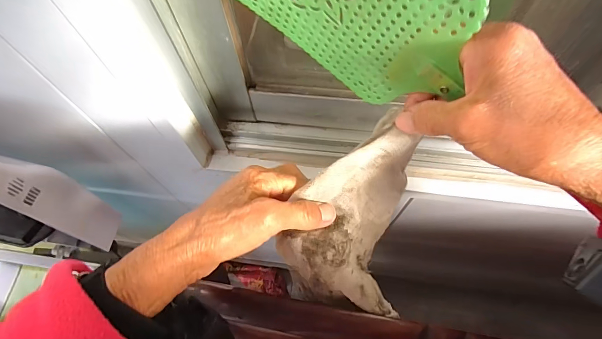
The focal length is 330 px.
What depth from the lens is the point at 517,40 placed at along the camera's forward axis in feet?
0.521

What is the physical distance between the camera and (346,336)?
0.266m

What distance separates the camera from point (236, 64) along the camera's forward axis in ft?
1.168

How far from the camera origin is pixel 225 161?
0.461m

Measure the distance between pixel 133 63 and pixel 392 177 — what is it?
24.9 centimetres

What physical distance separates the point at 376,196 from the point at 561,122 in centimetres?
13.3

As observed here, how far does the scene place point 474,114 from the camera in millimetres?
169

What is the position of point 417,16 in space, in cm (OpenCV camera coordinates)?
(6.4, -8.3, 17.7)

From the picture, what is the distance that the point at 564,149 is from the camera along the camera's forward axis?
152 mm

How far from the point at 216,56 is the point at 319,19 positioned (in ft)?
0.528

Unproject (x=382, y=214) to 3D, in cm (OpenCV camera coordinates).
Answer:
(6.9, 3.8, 27.2)

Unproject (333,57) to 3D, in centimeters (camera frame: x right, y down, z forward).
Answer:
(2.5, -8.6, 24.8)

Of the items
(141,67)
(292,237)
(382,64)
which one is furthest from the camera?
(141,67)

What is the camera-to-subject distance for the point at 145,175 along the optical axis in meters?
0.520

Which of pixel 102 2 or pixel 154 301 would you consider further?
pixel 102 2

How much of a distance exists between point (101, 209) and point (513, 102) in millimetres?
505

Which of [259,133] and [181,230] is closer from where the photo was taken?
[181,230]

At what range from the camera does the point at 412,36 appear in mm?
192

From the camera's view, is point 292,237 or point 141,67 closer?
point 292,237

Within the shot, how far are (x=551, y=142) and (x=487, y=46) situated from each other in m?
0.055

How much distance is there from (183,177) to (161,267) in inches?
12.42

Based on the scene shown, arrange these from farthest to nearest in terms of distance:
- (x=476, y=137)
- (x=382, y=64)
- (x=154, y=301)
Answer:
(x=382, y=64)
(x=154, y=301)
(x=476, y=137)

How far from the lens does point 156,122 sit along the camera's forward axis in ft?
1.183
